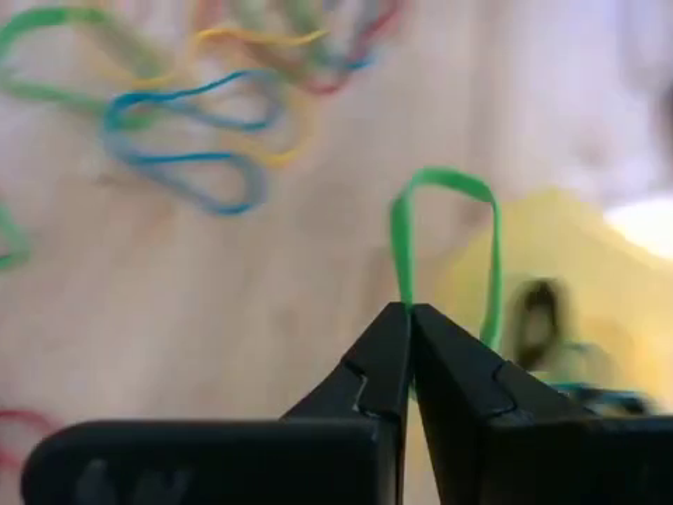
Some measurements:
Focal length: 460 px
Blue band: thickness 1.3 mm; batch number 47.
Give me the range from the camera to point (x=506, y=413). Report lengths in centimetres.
~6.0 centimetres
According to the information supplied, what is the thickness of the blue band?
The thickness of the blue band is stated as 1.3 mm.
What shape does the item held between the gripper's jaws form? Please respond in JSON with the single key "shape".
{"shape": "loop"}
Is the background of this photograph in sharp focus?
No, much of the background is blurred.
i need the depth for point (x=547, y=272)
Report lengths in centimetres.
~25.9 centimetres
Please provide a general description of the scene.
A black two-jawed gripper holds a green band above a pale surface that resembles wood. Several loose bands in colours such as blue, yellow, green and red lie on the surface. To the right is a yellow area with some dark, blurred items on it.
